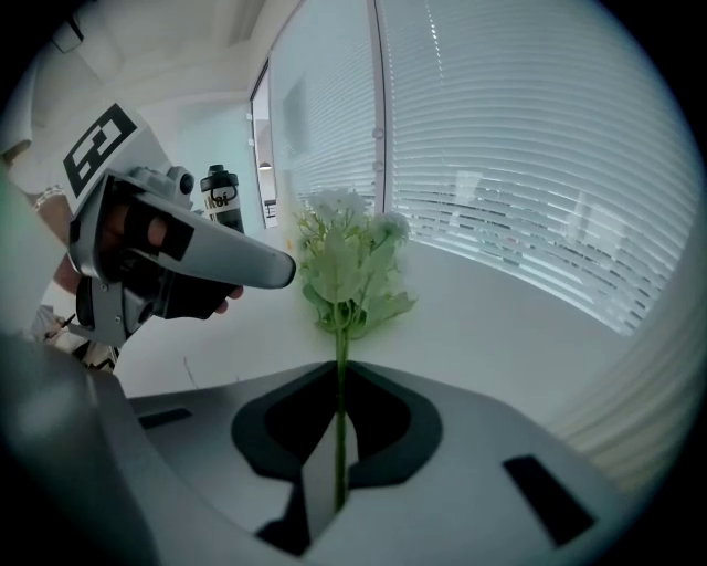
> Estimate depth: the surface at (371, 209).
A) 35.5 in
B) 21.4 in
B) 21.4 in
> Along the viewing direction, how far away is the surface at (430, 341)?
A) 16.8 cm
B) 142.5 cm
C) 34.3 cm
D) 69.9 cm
A) 16.8 cm
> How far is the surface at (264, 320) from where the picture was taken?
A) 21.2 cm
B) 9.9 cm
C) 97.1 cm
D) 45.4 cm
A) 21.2 cm
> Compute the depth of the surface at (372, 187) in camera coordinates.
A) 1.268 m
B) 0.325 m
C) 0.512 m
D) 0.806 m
C) 0.512 m
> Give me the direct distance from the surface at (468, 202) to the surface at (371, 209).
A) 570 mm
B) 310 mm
B) 310 mm
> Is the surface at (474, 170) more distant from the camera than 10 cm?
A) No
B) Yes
B) Yes
